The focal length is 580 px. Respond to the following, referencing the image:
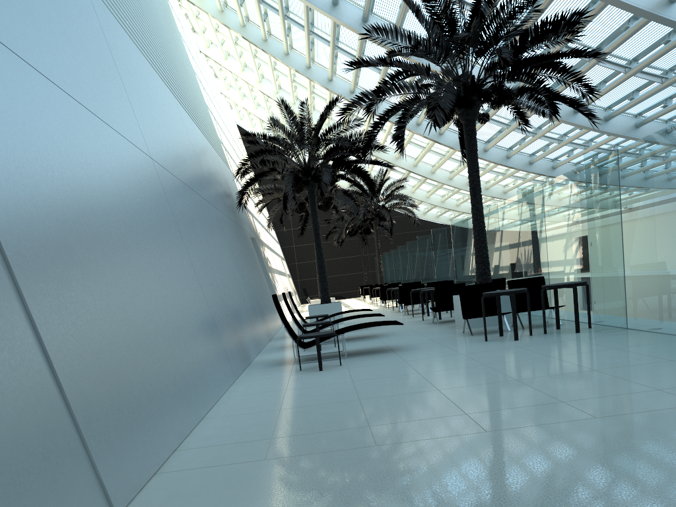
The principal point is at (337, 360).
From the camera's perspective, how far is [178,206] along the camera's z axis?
28.3 feet

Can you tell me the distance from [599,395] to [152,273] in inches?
175

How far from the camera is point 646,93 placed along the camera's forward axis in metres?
14.8

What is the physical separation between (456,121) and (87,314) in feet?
33.8

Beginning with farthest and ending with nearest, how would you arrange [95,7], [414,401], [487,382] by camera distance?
[95,7], [487,382], [414,401]

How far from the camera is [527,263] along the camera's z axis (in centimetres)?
1141

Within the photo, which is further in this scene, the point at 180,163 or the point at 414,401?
the point at 180,163

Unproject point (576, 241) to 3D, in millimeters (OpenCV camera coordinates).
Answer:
(4179, -2089, 10079)

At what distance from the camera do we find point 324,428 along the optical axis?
4930mm

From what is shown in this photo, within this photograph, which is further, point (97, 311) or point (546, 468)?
point (97, 311)

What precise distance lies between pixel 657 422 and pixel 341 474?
2221mm

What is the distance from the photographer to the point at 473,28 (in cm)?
925

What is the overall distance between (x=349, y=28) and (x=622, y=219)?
38.3ft

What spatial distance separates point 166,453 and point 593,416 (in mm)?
3294

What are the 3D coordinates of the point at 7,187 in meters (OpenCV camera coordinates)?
(-2.00, -1.04, 3.48)

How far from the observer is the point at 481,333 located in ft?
34.1

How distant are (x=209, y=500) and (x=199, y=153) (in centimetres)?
1178

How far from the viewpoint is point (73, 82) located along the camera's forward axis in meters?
5.57

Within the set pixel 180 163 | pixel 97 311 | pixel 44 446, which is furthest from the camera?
pixel 180 163

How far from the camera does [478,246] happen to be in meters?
11.8

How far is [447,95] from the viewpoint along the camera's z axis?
9.96 m

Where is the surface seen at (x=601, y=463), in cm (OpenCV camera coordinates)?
(152, 60, 332)

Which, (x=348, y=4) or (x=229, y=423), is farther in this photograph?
(x=348, y=4)
